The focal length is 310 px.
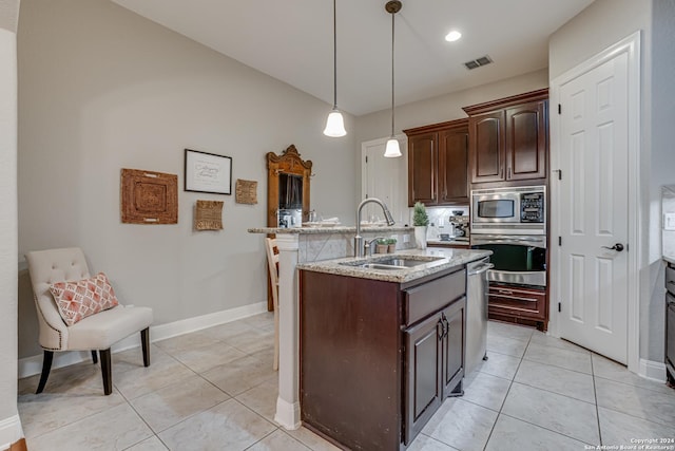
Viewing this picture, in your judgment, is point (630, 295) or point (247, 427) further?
point (630, 295)

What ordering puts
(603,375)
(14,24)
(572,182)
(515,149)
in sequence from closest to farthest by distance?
(14,24), (603,375), (572,182), (515,149)

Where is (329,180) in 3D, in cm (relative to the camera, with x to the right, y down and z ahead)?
(-13, -75, 513)

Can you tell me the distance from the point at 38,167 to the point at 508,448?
3.70 meters

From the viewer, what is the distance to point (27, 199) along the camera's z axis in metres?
2.36

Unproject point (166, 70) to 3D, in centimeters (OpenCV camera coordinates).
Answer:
(-175, -158, 314)

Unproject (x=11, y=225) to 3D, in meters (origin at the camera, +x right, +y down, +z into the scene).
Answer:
(-1.75, 0.00, 1.65)

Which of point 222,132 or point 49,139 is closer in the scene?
point 49,139

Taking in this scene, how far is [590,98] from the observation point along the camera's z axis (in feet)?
9.25

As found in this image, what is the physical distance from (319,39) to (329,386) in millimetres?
3325

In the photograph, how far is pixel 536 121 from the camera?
3373 mm

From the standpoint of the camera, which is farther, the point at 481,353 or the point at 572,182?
the point at 572,182

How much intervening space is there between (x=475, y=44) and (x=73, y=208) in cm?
426

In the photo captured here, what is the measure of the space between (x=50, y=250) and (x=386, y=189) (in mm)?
4346

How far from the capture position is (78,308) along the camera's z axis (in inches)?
85.1

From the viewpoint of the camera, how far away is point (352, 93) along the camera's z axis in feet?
15.5

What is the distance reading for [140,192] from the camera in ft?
9.64

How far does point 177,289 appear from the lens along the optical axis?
3.25m

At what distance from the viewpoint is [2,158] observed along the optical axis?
1.62 metres

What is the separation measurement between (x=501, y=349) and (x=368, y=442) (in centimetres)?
198

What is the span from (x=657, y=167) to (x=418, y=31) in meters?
2.38

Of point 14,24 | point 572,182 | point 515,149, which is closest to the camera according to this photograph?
point 14,24

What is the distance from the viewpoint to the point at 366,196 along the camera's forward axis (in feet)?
18.3
